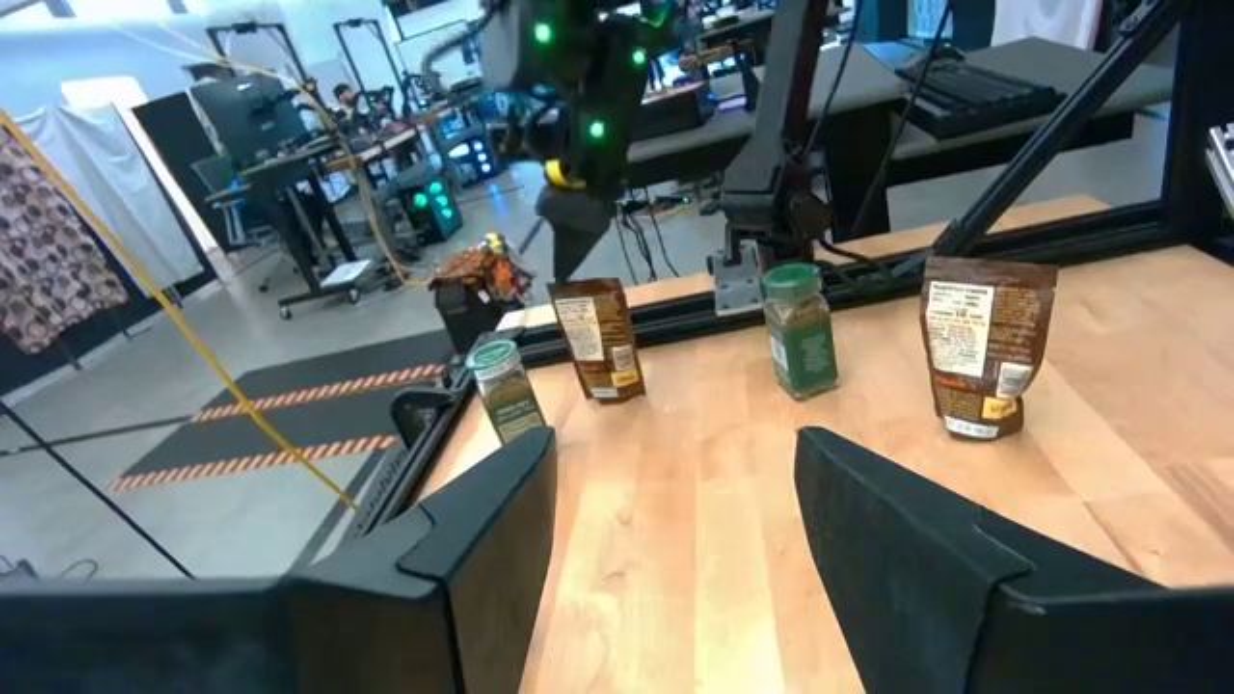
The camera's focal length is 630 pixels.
viewer distance to the packet @ (988, 297): 40.4 centimetres
physical length of the packet @ (988, 297): 12.2 centimetres
